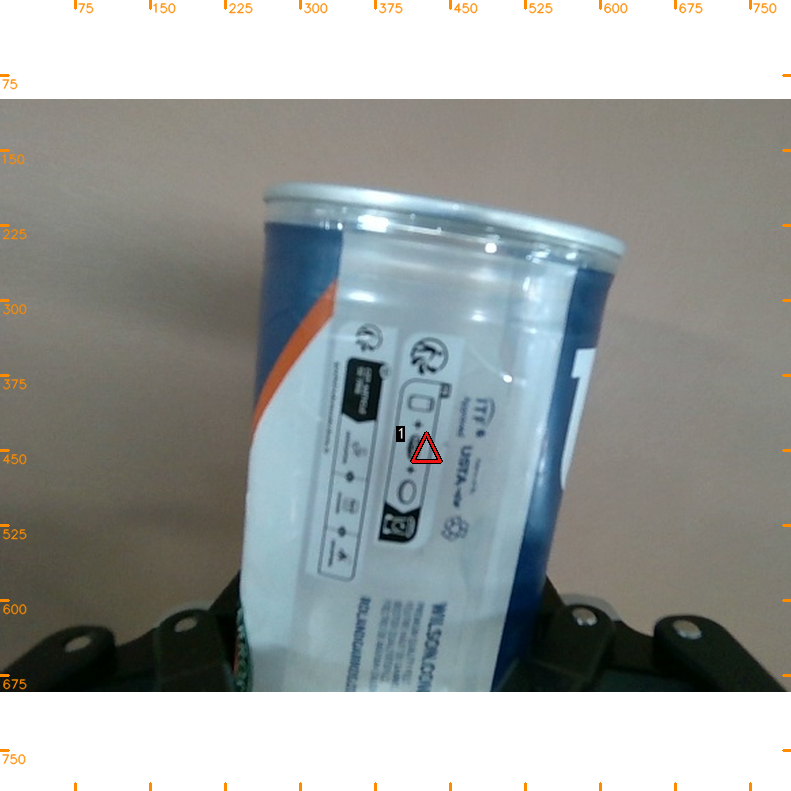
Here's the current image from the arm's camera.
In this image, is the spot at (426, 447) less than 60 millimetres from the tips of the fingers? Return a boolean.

False

